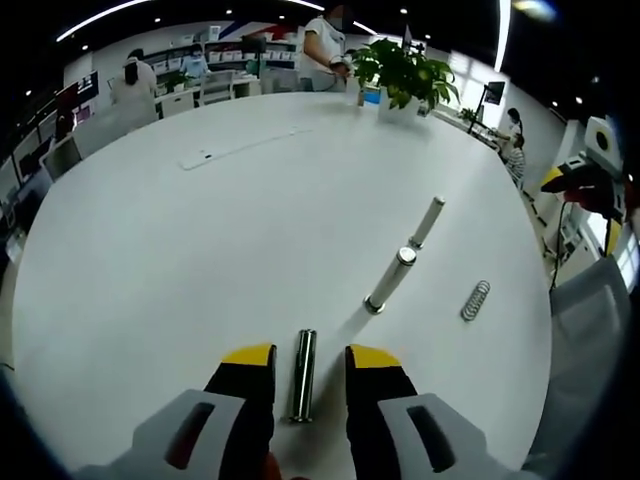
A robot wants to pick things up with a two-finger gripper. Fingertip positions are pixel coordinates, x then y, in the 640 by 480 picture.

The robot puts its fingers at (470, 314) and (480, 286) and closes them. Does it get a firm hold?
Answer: No

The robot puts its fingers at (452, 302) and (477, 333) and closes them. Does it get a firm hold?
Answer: No

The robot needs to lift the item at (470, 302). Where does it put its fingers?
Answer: [[462, 287], [486, 314]]

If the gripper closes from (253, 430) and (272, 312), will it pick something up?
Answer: No

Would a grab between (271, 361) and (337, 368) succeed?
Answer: Yes

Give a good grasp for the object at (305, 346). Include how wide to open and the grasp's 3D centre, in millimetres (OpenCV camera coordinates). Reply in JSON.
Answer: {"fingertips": [[275, 374], [332, 378]], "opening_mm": 34, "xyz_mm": [-7, 75, 108]}

